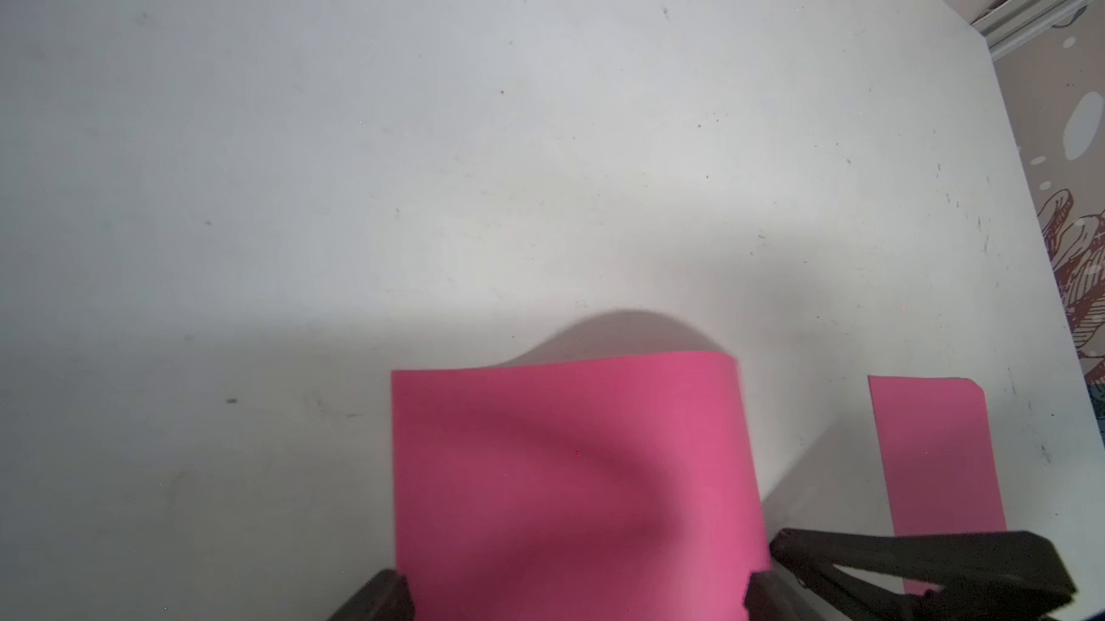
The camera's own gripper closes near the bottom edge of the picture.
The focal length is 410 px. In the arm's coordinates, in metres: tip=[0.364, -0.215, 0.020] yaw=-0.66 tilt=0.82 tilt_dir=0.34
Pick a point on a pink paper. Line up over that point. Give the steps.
Pink paper: at (582, 533)
Spot straight below the gripper: (546, 569)
Error right in the image ≈ 0.004 m
Error up in the image ≈ 0.009 m
Image right, in the arm's axes = (cos(yaw), sin(yaw)) = (cos(-0.66), sin(-0.66)) = (0.790, -0.613)
Image up, in the arm's axes = (-sin(yaw), cos(yaw)) = (0.613, 0.790)
Move = error right · image right + error up · image up = 0.004 · (0.790, -0.613) + 0.009 · (0.613, 0.790) = (0.009, 0.005) m
Target = tip + move = (0.364, -0.215) + (0.009, 0.005) = (0.373, -0.210) m
Distance to move = √(0.009² + 0.005²) = 0.010 m
Lined up before moving (within 0.02 m)? 0.010 < 0.02, so yes
